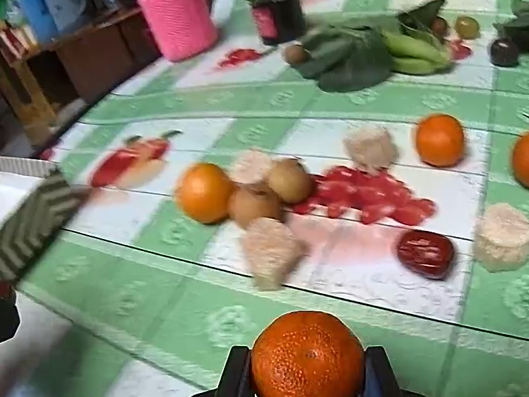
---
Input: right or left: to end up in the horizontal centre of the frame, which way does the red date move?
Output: left
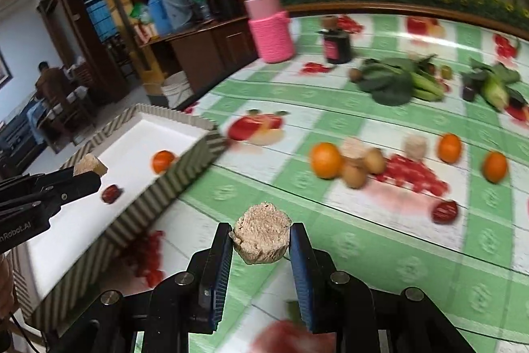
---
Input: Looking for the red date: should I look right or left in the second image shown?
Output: right
